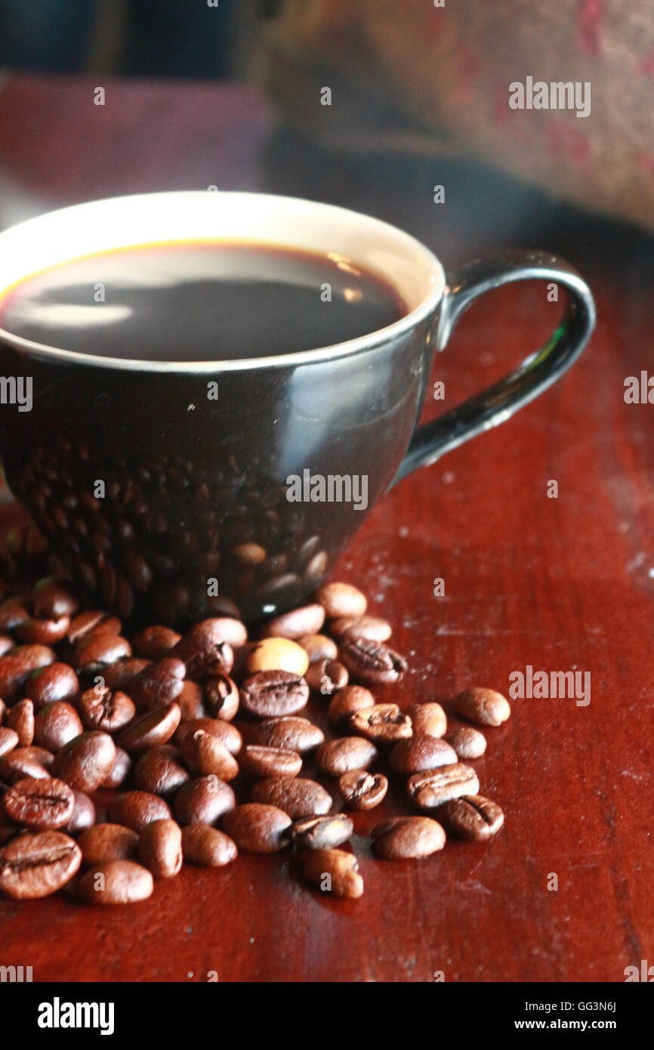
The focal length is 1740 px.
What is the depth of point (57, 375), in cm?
25.1
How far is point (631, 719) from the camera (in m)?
0.266
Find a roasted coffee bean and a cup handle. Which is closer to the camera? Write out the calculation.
Roasted coffee bean: at (293, 796), depth ~ 24.7 cm
Cup handle: at (525, 373), depth ~ 29.5 cm
Comparison: 24.7 < 29.5
Answer: roasted coffee bean
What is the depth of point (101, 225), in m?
0.295
